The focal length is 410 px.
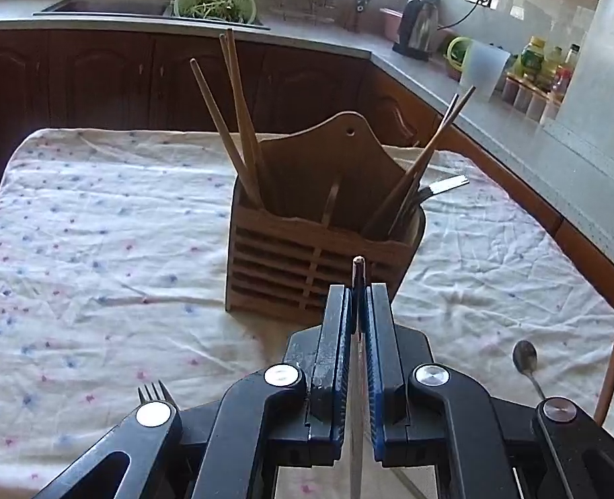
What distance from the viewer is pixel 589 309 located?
1.537 feet

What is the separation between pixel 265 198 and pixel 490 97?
107.5 centimetres

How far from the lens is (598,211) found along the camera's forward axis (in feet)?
2.036

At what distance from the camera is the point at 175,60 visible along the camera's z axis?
45.00 inches

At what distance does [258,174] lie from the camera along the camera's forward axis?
0.318 m

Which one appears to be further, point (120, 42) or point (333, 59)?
point (333, 59)

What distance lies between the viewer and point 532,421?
6.5 centimetres

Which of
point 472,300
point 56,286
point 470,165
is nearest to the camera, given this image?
point 56,286

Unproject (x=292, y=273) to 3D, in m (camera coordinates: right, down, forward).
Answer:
(-0.012, 0.019, 0.342)

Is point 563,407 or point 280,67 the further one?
point 280,67

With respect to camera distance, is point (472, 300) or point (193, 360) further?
point (472, 300)

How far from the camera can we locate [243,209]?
1.021 ft

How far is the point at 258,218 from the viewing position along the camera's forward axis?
31.5 centimetres

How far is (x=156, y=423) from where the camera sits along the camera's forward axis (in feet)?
0.221

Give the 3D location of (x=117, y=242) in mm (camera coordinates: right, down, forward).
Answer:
(-202, -2, 411)

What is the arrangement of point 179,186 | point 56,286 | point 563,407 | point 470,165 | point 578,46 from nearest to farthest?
point 563,407, point 56,286, point 179,186, point 470,165, point 578,46

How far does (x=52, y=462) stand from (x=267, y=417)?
0.260 metres

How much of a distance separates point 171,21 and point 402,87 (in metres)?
0.734

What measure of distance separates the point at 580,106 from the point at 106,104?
4.603ft

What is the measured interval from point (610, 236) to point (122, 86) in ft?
4.352

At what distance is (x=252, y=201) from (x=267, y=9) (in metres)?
1.477

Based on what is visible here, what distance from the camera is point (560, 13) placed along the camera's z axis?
105.8 cm

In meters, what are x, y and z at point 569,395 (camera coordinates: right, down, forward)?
(0.267, 0.165, 0.354)
